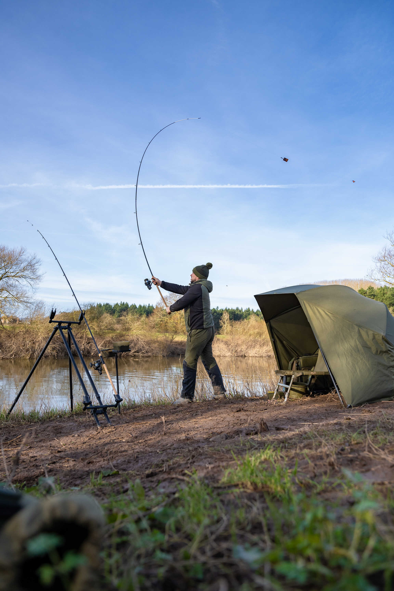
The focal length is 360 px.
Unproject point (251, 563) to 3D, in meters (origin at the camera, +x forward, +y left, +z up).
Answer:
(1.11, -0.17, -0.82)

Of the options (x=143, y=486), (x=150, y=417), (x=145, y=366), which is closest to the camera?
(x=143, y=486)

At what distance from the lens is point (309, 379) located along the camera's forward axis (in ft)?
23.3

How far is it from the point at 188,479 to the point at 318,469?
2.47ft

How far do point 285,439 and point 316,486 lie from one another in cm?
118

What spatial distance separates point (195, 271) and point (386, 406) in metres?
4.01

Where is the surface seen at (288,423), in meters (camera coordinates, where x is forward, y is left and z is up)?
(4.11, -1.04, -1.45)

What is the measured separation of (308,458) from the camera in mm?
2338

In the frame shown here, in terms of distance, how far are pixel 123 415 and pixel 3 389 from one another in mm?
7542

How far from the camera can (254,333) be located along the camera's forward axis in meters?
25.4

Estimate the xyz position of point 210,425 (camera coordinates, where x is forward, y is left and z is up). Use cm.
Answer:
(430, -16, -155)

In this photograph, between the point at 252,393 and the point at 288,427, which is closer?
the point at 288,427

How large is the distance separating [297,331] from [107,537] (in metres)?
7.32

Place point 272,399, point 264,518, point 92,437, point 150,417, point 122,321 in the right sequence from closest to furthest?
point 264,518
point 92,437
point 150,417
point 272,399
point 122,321

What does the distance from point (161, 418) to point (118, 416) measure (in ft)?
3.58

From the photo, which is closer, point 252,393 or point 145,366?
point 252,393

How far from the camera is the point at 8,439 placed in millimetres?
4832

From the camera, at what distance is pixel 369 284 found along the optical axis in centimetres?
3192

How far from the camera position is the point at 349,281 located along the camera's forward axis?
33594 millimetres

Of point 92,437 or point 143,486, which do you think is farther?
point 92,437

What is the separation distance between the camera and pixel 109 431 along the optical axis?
15.6 feet

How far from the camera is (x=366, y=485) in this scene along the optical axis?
57.1 inches

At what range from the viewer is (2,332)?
23.4 meters
